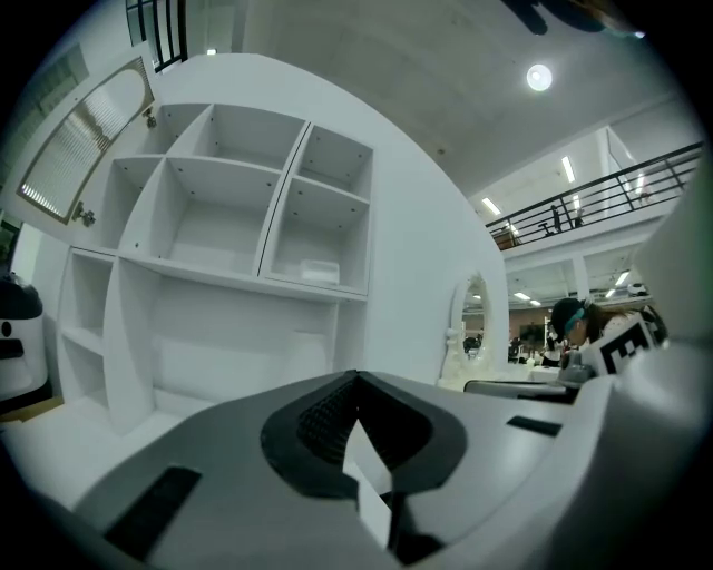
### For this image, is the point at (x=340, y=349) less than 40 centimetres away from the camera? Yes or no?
no

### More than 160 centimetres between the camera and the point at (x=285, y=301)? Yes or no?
no

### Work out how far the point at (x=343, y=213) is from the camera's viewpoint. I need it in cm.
Estimated at 59.6 centimetres.

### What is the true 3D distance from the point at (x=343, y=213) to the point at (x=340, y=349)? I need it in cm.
My estimate is 51.3 centimetres.

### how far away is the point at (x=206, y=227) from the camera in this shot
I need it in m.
0.513 metres, roughly.

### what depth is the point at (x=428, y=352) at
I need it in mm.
Around 874 millimetres.

